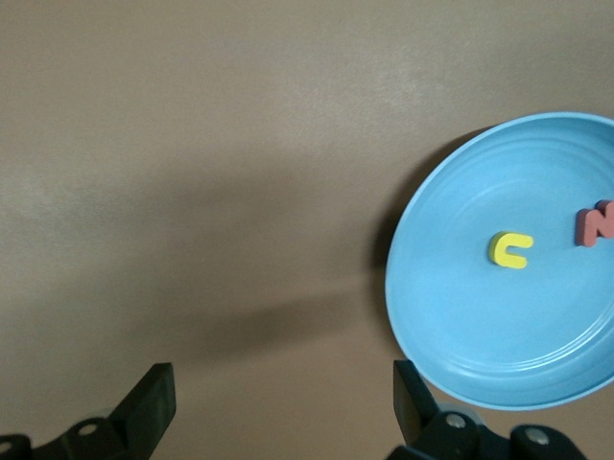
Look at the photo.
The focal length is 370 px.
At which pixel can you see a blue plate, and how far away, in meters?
x=450, y=316, 0.25 m
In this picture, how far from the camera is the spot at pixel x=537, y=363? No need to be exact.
0.26 m.
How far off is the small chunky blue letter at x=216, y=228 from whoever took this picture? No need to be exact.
I can't find the small chunky blue letter in this picture.
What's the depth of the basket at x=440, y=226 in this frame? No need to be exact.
The camera can't see the basket from here.
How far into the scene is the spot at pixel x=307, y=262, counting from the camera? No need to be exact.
0.25 m.
